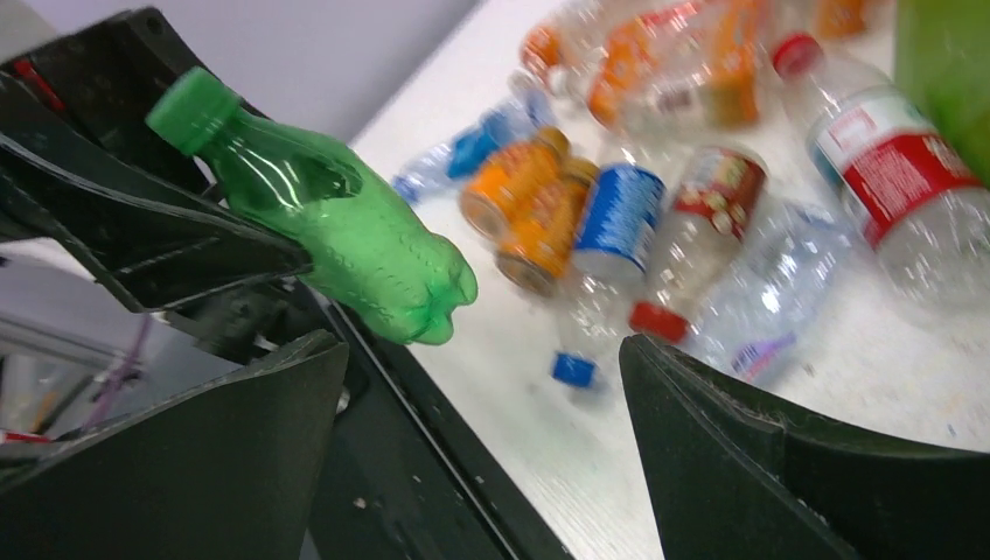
To check whether a tray fits between them, you run a ruler from the loose blue cap at (574,369) toward the green bottle at (350,239). Which way in the picture does it point, left or right?
1) left 2) right
1
In a camera frame with z pointing forward, is the z-offset from the green bottle at (350,239) to the loose blue cap at (574,369) negative or positive?
1) positive 2) negative
1
